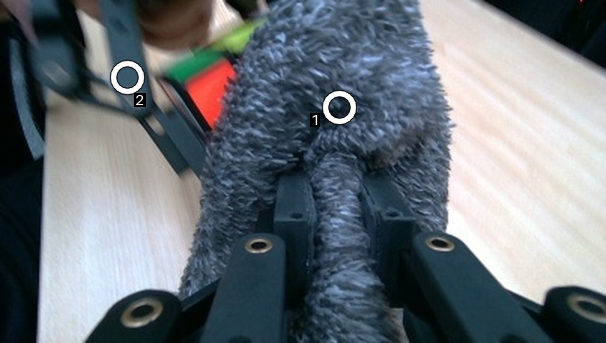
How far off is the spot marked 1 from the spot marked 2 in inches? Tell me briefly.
About 3 inches, straight-line.
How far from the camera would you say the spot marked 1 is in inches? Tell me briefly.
Somewhere near 4 inches.
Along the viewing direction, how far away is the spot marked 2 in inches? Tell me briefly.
4 inches, roughly.
